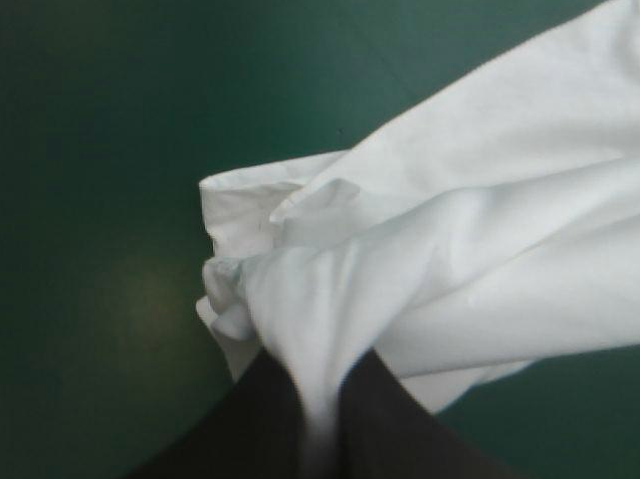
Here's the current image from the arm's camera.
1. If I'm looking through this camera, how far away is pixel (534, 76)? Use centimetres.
Approx. 21.9 centimetres
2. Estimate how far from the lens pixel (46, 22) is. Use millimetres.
Approx. 233 millimetres
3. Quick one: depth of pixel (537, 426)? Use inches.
Approx. 9.4 inches
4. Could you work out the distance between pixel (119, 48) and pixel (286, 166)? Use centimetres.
Approx. 9.8 centimetres
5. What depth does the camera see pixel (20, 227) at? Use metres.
Approx. 0.243 metres
